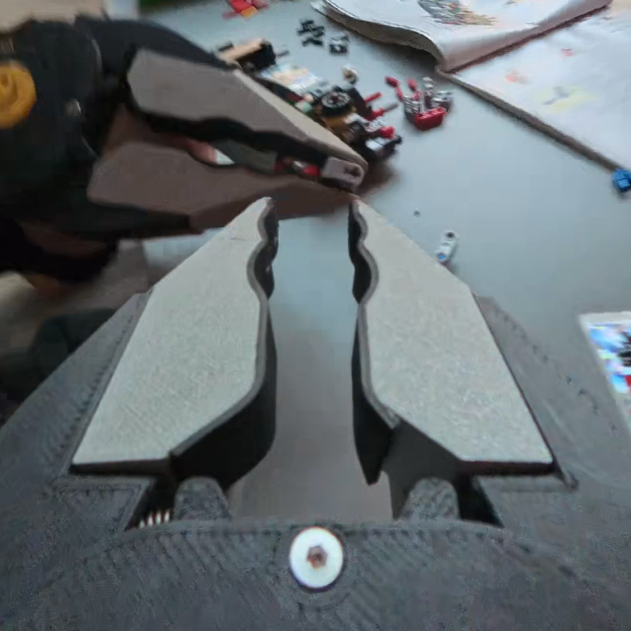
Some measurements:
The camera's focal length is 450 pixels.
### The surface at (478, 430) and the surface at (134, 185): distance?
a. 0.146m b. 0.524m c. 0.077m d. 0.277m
a. 0.146m

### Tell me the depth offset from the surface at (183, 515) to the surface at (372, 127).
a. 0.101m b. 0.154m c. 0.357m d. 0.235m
d. 0.235m

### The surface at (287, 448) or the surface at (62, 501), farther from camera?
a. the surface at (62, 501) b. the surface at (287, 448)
b. the surface at (287, 448)

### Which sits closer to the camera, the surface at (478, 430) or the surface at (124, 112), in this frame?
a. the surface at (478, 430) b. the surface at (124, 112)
a. the surface at (478, 430)

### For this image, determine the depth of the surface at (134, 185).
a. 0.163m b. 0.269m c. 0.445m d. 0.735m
a. 0.163m

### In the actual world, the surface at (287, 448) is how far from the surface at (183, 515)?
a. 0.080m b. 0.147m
b. 0.147m

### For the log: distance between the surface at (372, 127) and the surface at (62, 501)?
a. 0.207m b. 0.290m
b. 0.290m

